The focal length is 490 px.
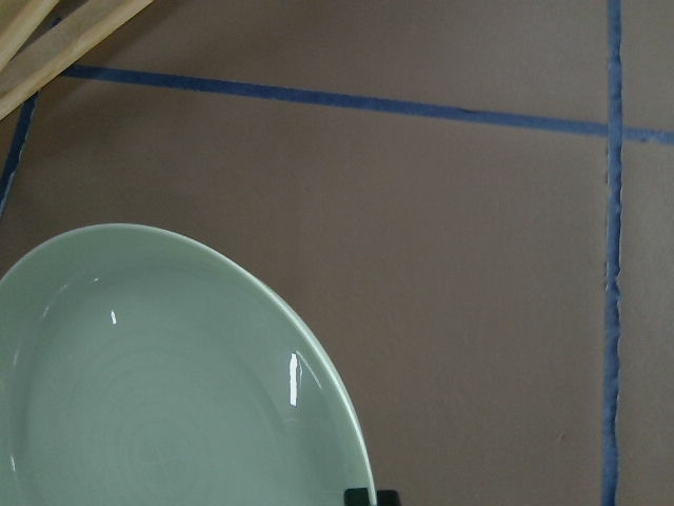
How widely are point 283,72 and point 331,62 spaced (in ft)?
0.116

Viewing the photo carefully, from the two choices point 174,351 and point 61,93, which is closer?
point 174,351

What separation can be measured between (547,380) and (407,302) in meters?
0.102

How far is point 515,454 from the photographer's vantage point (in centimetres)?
30.7

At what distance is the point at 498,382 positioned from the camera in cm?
31.4

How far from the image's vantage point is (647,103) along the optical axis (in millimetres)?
354

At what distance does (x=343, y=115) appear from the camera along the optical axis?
1.144 feet

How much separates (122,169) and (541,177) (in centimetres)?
29.1

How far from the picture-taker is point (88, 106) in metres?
0.348

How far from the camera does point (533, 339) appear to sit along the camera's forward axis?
0.320m

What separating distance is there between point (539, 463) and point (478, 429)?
42mm

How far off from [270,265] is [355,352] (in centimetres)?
8.1

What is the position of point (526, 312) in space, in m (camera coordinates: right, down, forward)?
(0.124, 0.037, 0.323)

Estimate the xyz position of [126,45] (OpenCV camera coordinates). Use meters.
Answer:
(-0.154, -0.154, 0.357)

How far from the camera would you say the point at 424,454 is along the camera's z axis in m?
0.306

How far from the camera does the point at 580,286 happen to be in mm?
327

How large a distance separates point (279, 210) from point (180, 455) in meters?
0.185

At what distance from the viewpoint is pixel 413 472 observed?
0.304 metres

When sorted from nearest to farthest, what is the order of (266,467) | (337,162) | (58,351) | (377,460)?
1. (266,467)
2. (58,351)
3. (377,460)
4. (337,162)

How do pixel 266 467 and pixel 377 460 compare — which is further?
pixel 377 460

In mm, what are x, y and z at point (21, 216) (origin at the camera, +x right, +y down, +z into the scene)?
(-214, -27, 332)

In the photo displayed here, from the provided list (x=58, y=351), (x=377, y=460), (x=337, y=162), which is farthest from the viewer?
(x=337, y=162)

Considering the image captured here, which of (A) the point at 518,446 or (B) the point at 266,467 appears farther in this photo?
(A) the point at 518,446
